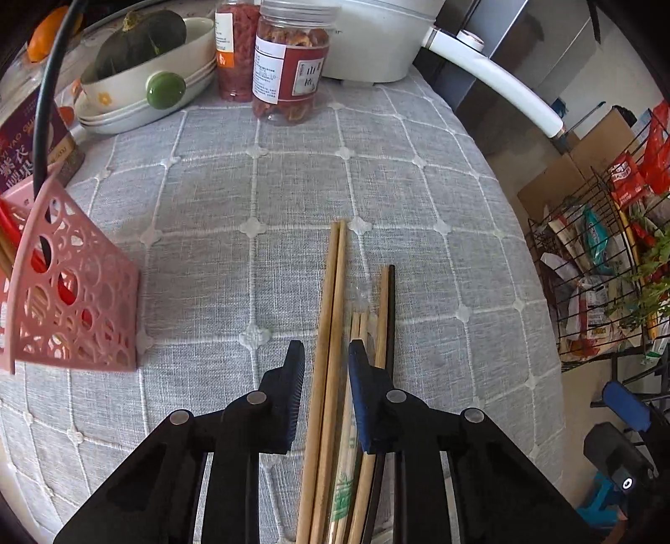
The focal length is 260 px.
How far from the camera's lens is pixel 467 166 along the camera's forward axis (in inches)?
9.01

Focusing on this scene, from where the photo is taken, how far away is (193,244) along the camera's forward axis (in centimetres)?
15.0

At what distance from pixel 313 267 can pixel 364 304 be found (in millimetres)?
39

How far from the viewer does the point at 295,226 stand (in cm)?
16.8

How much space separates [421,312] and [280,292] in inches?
3.67

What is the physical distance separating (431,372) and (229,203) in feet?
0.585

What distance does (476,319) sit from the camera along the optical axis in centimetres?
17.1

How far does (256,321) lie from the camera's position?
0.470 ft

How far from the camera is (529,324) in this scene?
180mm

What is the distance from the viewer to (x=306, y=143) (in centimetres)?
19.4

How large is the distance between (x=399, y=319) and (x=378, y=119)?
20.2cm

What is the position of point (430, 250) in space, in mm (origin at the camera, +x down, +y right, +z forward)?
(-25, 78, 183)

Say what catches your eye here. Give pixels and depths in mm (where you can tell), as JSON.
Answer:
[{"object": "pink perforated holder", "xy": [79, 301]}, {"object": "grey checked tablecloth", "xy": [293, 188], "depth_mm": 177}, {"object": "black chopstick", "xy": [391, 304], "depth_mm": 159}, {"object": "green squash", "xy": [140, 58]}]

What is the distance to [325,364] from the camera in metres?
0.139

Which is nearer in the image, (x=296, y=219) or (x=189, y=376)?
(x=189, y=376)

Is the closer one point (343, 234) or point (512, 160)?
point (343, 234)

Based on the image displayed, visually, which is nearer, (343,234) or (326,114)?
(343,234)

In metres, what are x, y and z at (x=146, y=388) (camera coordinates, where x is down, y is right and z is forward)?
(0.063, -0.108, 0.115)
